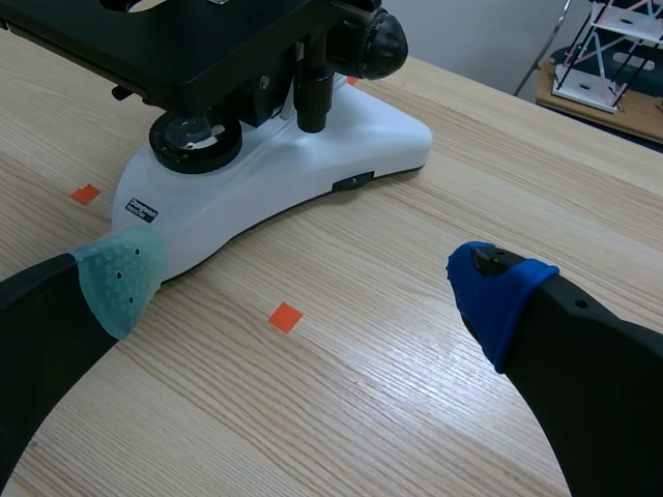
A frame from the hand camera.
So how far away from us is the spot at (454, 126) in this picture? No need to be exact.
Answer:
~18 inches
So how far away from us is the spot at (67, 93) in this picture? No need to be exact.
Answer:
~17 inches
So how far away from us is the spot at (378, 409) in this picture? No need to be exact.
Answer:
~11 inches
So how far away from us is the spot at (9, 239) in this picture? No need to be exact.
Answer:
~13 inches
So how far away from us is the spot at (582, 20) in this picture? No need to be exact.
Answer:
~46 inches
